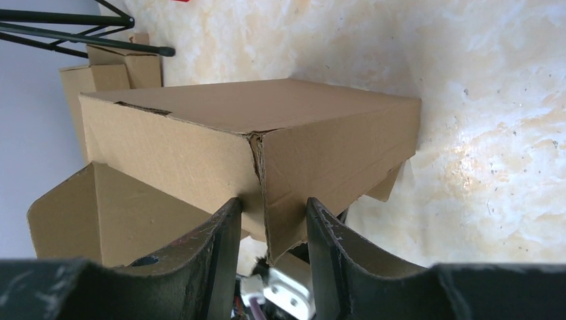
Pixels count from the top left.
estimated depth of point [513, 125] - 10.6 inches
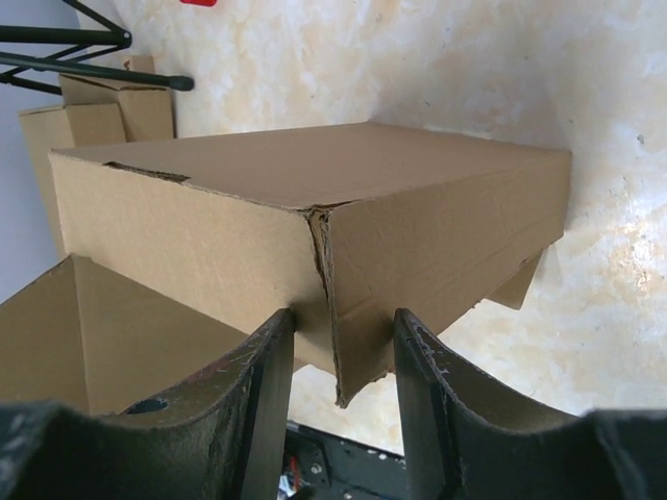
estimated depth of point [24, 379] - 9.6 inches
